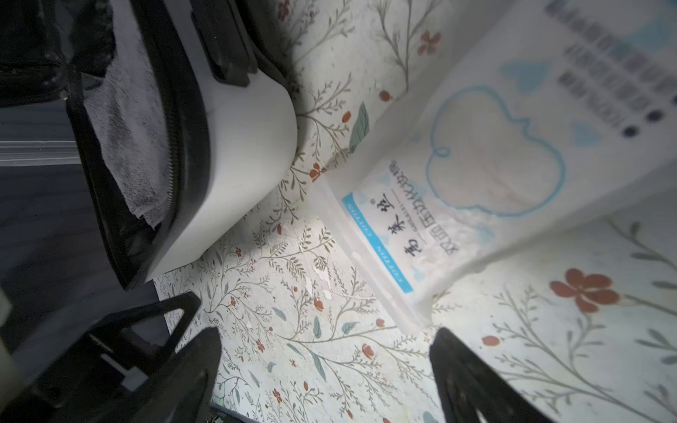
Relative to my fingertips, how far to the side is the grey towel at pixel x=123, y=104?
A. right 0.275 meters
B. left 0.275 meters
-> B.
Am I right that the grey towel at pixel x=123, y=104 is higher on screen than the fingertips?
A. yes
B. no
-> A.
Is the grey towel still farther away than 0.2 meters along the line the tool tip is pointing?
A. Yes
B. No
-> A.
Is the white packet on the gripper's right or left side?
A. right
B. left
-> A.
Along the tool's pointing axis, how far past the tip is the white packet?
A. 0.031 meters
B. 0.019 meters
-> B.
